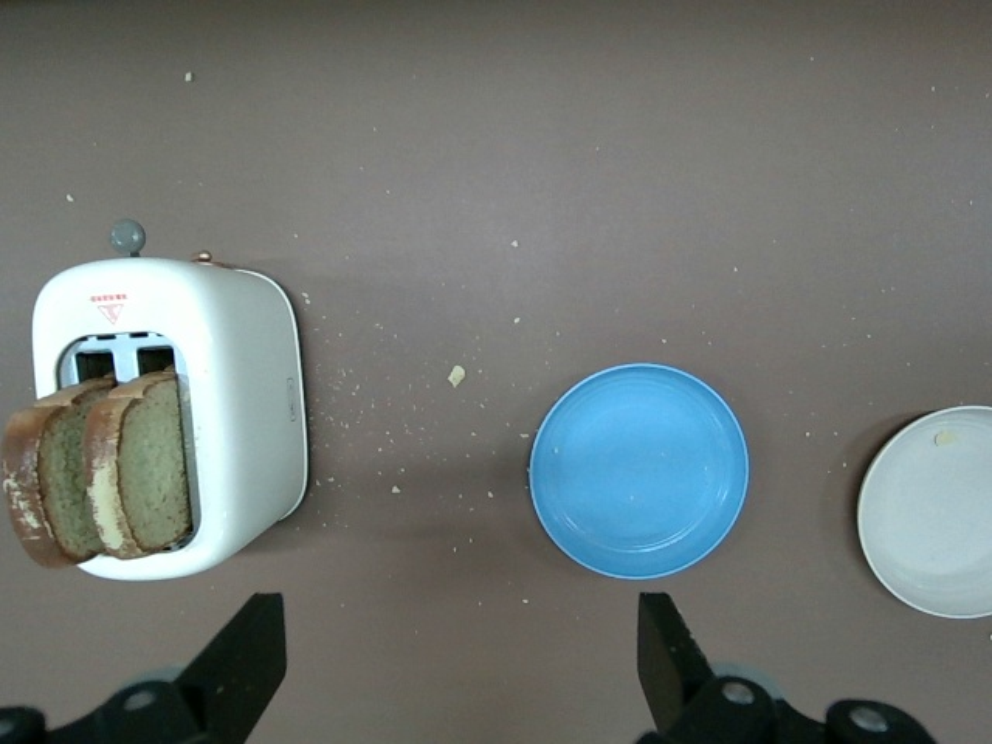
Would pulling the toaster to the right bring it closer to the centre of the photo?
Yes.
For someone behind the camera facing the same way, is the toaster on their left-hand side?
Yes.
